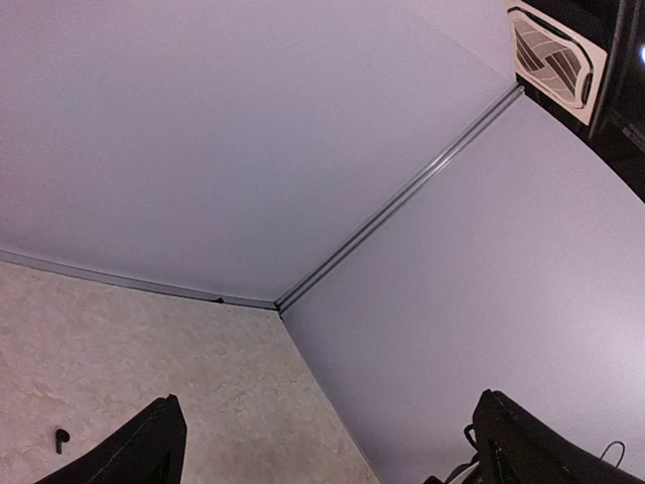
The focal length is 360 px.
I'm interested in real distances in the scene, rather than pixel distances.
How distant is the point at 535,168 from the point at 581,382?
535mm

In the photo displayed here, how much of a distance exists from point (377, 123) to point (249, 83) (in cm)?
30.5

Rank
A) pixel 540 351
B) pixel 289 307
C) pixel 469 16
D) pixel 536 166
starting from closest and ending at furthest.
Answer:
1. pixel 469 16
2. pixel 540 351
3. pixel 536 166
4. pixel 289 307

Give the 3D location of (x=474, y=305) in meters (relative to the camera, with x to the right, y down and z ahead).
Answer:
(0.362, 0.150, 0.796)

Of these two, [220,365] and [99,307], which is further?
[220,365]

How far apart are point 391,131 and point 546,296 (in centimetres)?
52.2

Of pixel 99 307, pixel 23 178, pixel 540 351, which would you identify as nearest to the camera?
pixel 23 178

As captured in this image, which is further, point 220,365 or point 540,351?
point 540,351

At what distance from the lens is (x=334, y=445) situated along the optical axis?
2.320 ft

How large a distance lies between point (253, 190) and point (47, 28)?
1.471ft

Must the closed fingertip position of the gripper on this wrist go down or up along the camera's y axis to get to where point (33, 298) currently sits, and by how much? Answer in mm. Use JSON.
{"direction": "down", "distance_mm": 31}

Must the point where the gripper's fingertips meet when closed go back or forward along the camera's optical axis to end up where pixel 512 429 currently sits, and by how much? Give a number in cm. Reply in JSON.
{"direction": "back", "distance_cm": 2.2}

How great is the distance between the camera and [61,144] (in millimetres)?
373

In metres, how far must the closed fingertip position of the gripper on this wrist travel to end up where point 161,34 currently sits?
0.444

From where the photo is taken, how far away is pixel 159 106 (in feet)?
1.392

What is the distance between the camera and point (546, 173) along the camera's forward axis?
2.517 feet

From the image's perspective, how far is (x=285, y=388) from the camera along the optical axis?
2.433ft

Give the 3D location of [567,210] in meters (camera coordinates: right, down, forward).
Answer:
(0.595, -0.079, 0.725)

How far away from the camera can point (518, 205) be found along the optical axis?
792mm

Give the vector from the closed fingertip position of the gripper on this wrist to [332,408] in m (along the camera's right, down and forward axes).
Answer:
(0.020, 0.359, 0.722)

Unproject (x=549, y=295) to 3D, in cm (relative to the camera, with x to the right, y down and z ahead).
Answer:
(52.6, 12.4, 70.9)

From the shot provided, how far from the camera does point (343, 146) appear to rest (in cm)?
68.9

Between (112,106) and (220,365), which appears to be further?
(220,365)

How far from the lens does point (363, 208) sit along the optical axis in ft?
2.961

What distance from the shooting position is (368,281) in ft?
3.104

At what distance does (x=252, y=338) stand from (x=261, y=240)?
0.227 metres

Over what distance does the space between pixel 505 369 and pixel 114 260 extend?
859 millimetres
